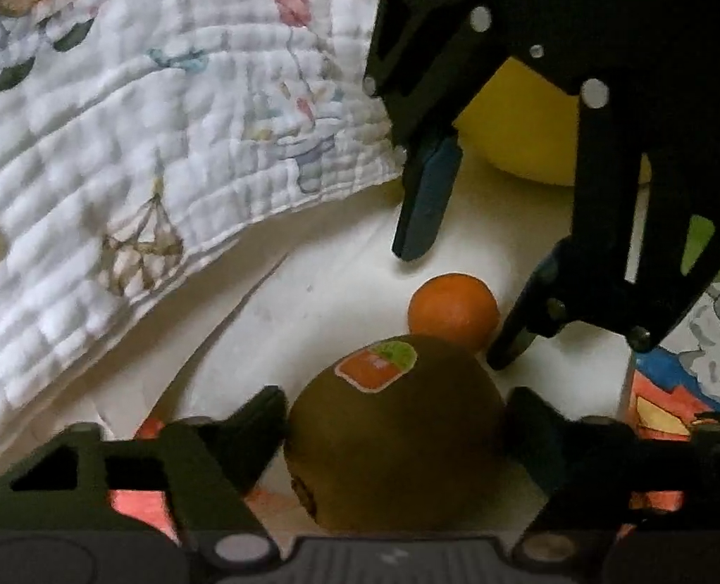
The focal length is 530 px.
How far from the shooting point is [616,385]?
0.523 feet

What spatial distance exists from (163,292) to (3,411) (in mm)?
63

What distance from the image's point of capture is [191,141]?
152 millimetres

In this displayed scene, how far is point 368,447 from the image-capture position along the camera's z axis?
0.407ft

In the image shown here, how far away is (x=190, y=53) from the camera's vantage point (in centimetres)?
14.5

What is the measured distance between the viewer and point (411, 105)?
0.16m

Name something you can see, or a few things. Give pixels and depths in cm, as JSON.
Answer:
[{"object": "glossy sticker", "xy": [376, 362], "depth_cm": 13.8}, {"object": "kiwi", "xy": [394, 433], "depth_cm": 12.4}]

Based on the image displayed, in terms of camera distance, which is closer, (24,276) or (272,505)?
(24,276)

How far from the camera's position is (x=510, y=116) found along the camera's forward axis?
23.0 cm

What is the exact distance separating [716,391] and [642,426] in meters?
0.03

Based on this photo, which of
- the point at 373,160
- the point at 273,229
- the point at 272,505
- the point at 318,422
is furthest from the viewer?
the point at 373,160

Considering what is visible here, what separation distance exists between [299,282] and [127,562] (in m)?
0.19

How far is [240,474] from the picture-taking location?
0.12 meters

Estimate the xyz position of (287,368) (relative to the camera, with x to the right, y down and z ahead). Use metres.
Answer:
(-0.030, 0.032, 0.214)

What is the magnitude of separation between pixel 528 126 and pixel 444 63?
0.10 metres

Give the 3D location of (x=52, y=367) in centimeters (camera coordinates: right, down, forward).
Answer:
(-8.2, 2.1, 12.0)

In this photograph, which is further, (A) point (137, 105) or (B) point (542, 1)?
(A) point (137, 105)

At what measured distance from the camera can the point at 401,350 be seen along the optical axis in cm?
14.1
